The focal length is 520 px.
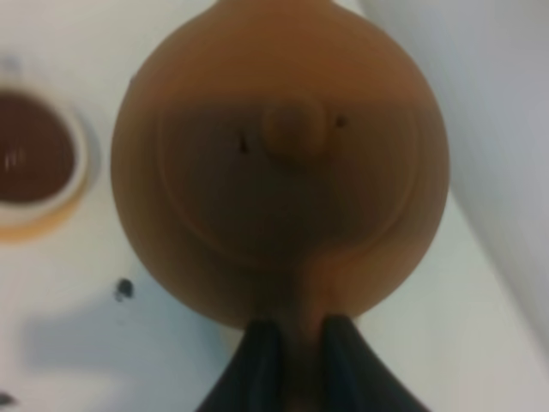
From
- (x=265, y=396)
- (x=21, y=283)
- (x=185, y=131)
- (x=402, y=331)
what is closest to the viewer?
(x=265, y=396)

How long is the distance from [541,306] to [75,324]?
368 millimetres

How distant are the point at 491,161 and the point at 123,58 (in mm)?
275

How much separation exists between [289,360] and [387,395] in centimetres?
2.7

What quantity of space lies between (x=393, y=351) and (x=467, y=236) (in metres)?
0.124

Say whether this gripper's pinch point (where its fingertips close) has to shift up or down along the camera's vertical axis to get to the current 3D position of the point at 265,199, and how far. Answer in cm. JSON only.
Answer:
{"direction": "up", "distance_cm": 3.3}

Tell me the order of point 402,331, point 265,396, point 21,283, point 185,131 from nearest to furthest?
point 265,396, point 185,131, point 21,283, point 402,331

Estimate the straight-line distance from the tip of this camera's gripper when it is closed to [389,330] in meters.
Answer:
0.239

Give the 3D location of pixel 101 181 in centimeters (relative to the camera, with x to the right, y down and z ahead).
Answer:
(-8.4, -1.4, 25.5)

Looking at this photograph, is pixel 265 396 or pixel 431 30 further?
pixel 431 30

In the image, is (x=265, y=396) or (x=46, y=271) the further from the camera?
(x=46, y=271)

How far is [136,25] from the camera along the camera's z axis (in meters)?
0.275

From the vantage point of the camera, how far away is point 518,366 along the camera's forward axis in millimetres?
429

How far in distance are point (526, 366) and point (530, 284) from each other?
0.237ft

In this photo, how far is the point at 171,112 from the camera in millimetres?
128

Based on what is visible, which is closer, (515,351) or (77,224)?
(77,224)

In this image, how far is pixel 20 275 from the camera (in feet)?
0.733

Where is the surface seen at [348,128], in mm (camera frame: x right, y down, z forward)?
(19, -20, 130)

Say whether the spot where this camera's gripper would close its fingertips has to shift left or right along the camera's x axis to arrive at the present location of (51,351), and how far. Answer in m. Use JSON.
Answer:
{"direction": "left", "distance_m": 0.100}

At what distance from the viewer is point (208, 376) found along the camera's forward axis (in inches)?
10.48

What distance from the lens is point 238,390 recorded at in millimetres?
86

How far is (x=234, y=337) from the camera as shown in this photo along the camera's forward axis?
0.277 m

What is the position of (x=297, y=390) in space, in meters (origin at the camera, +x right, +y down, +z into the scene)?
(0.005, 0.036, 0.104)

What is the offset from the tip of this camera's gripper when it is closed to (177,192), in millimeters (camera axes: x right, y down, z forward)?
(-28, -35, 7)

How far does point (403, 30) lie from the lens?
0.386 m

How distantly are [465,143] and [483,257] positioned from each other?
3.73 inches

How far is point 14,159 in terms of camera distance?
8.25 inches
